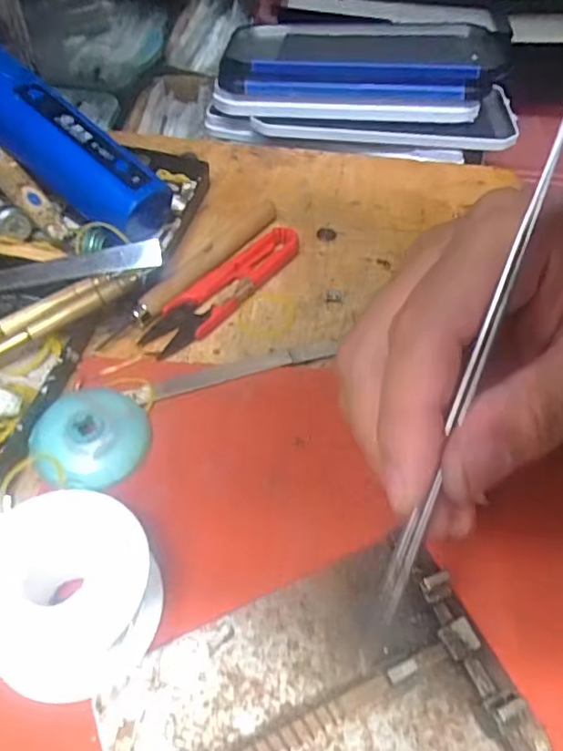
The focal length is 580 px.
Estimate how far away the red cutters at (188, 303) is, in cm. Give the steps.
Opposite edges: (157, 355), (298, 235)
Physical size parallel to the image plane ~ 9.1 cm
Size in the image = sqrt((298 - 157)**2 + (355 - 235)**2) = 185 px
Depth = focal length * physical size / size in the image = 580 * 9.1 / 185 = 28.5 cm
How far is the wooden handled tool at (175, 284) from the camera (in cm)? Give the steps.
Opposite edges: (97, 348), (274, 205)
Physical size parallel to the image plane ~ 11.3 cm
Size in the image = sqrt((274 - 97)**2 + (348 - 205)**2) = 228 px
Depth = focal length * physical size / size in the image = 580 * 11.3 / 228 = 28.7 cm
